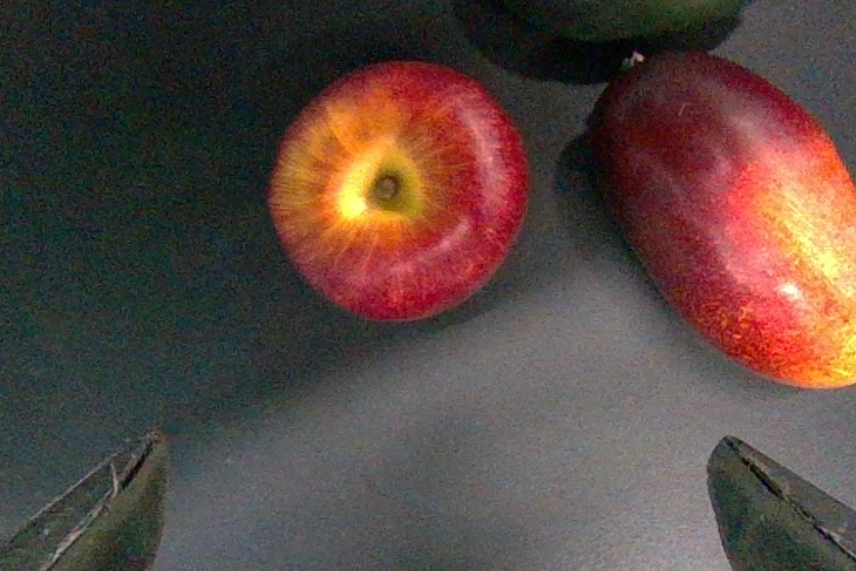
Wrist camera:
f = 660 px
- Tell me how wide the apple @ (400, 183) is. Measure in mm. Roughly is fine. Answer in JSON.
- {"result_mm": 72}
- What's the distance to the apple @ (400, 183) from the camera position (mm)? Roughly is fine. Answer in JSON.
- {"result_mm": 183}
